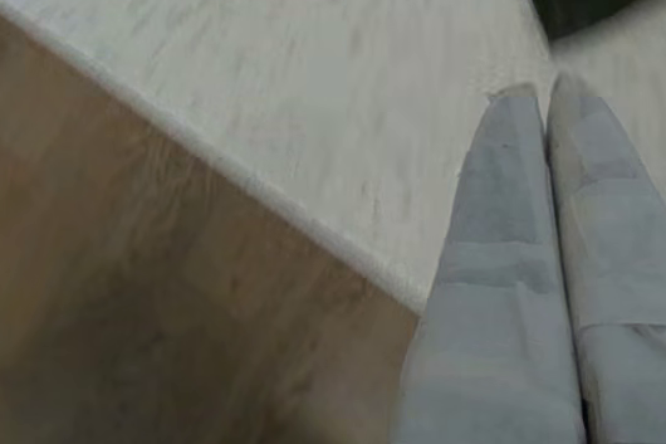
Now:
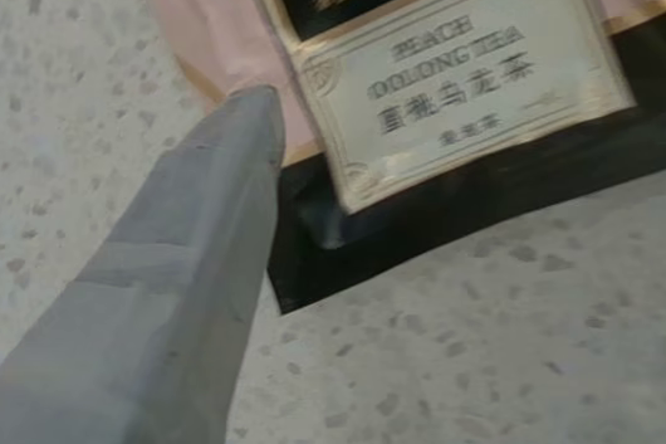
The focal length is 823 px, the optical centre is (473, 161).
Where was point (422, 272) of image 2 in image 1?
[638, 38]
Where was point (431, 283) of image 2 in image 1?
[643, 46]
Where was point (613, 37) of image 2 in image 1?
out of view
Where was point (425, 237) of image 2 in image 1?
[648, 4]
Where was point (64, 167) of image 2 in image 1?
out of view
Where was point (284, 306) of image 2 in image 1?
[548, 53]
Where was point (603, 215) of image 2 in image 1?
out of view
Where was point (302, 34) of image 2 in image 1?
out of view
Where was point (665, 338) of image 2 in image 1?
out of view
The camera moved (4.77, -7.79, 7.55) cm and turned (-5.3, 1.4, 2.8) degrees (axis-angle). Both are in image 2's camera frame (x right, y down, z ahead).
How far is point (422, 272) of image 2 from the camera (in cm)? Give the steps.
Match in image 1: (638, 38)
Lens distortion: small
Without the rotation = (638, 38) rotated by (5.3, -1.4, -2.8) degrees = (612, -48)
Disparity in y = -48 - 272 = -320 px
Pixels from centre = -48 - 161 = -209 px
Depth = (focal length * move down - pixels from centre * move ahead) / disparity = (823 * (-7.79) - (-209) * 7.55) / (-320) = (-6411.17 - (-1577.95)) / (-320) = -4833.22 / (-320) = 15.1 cm
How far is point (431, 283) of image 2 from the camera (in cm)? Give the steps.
Match in image 1: (643, 46)
Lens distortion: small
Without the rotation = (643, 46) rotated by (5.3, -1.4, -2.8) degrees = (617, -40)
Disparity in y = -40 - 283 = -323 px
Pixels from centre = -40 - 161 = -201 px
Depth = (focal length * move down - pixels from centre * move ahead) / disparity = (823 * (-7.79) - (-201) * 7.55) / (-323) = (-6411.17 - (-1517.55)) / (-323) = -4893.62 / (-323) = 15.2 cm
